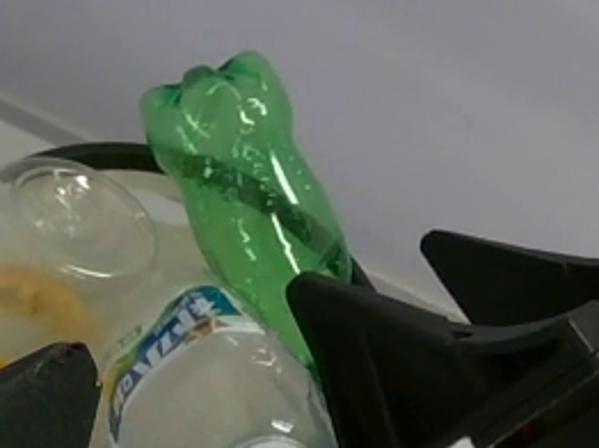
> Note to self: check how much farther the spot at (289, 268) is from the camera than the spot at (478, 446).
About 0.116 m.
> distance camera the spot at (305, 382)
About 0.291 m.
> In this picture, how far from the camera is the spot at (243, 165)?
About 0.369 m.
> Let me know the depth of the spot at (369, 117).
About 0.710 m.
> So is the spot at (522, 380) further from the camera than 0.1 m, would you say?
Yep.
